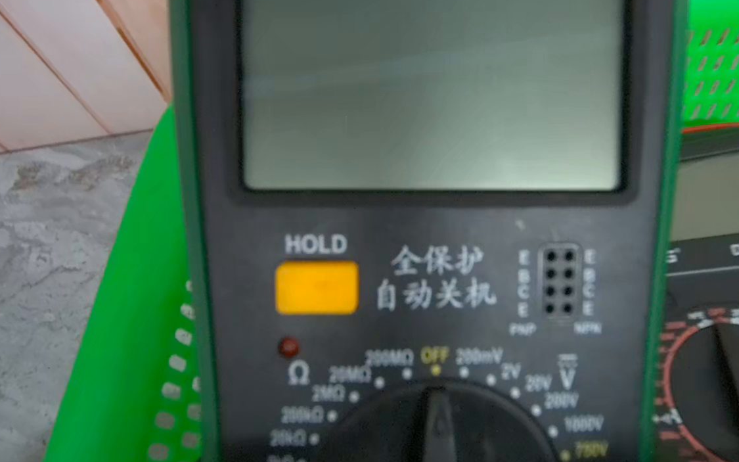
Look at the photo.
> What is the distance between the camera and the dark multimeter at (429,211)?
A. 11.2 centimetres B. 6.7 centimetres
B
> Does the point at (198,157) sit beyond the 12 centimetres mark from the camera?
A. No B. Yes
A
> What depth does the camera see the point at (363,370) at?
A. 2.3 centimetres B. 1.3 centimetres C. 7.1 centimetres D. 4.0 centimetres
C
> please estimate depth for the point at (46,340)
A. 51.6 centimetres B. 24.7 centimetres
B
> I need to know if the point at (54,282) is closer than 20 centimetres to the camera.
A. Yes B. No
B
